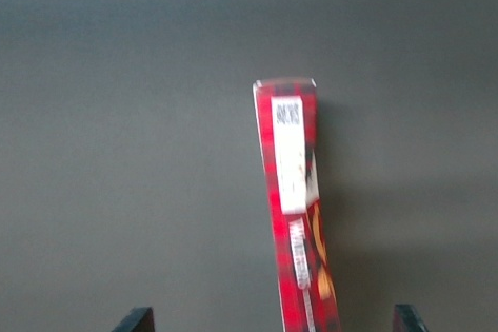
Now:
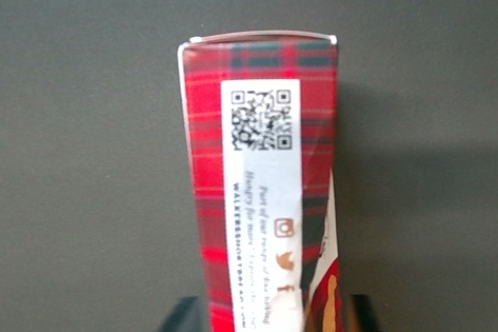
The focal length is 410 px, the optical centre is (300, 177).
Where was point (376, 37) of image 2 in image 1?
[333, 72]
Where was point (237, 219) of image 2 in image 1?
[279, 149]
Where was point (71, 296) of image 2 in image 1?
[165, 227]
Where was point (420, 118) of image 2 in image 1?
[360, 115]
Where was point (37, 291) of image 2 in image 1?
[144, 226]
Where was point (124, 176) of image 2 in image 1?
[196, 155]
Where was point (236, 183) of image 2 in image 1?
[279, 135]
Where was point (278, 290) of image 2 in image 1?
[296, 175]
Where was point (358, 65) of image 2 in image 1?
[325, 88]
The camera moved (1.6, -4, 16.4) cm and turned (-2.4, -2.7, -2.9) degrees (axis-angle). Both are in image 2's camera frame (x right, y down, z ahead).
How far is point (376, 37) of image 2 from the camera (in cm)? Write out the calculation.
Match in image 1: (333, 72)
Lens distortion: small
Corrected for the turn = (333, 72) rotated by (2.4, 2.7, 2.9) degrees = (359, 55)
Parallax in y = 55 - 37 = 18 px
Pixels from centre = 55 - 177 = -122 px
Depth = (focal length × move down - pixels from centre × move ahead) / parallax = (410 × (-4) - (-122) × 16.4) / 18 = (-1640 - (-2000.8)) / 18 = 360.8 / 18 = 20.0 cm
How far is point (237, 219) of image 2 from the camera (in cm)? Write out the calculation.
Match in image 1: (279, 149)
Lens distortion: small
Corrected for the turn = (279, 149) rotated by (2.4, 2.7, 2.9) degrees = (300, 131)
Parallax in y = 131 - 219 = -88 px
Pixels from centre = 131 - 177 = -46 px
Depth = (focal length × move down - pixels from centre × move ahead) / parallax = (410 × (-4) - (-46) × 16.4) / (-88) = (-1640 - (-754.4)) / (-88) = -885.6 / (-88) = 10.1 cm
